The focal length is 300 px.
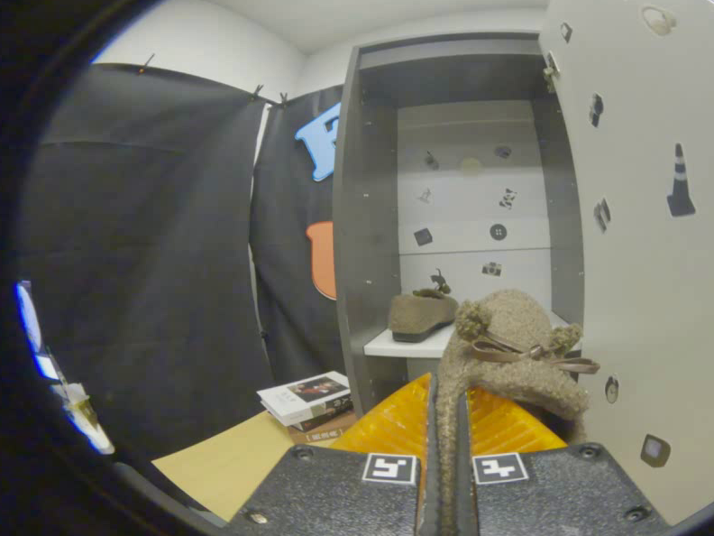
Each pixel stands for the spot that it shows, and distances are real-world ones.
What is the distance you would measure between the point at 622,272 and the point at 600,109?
0.21 meters

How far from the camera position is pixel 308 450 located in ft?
0.24

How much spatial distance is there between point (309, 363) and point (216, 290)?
48.1 cm

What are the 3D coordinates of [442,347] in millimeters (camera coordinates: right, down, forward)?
(120, 136, 406)

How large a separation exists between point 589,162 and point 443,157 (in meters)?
0.43

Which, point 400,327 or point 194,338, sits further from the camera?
point 194,338

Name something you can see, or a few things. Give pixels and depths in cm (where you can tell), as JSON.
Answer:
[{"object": "open shoe cabinet", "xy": [367, 203], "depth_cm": 51.8}, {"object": "slipper", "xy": [520, 343]}, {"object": "table", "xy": [236, 465]}]

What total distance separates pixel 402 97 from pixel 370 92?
143mm

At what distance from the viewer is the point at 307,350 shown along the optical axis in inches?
43.75

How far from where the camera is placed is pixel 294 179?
114.7 centimetres

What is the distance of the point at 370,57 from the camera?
1.433 ft

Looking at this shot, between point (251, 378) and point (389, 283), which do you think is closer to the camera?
point (389, 283)

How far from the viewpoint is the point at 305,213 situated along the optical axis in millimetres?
1117

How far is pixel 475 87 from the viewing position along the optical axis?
0.52m

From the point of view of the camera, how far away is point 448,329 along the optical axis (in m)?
0.50

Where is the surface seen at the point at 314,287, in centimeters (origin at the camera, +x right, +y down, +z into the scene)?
(-16.2, 8.1, 109.3)

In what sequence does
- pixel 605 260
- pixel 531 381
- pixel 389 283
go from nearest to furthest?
pixel 531 381 → pixel 605 260 → pixel 389 283

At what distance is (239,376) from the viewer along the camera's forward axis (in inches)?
41.77
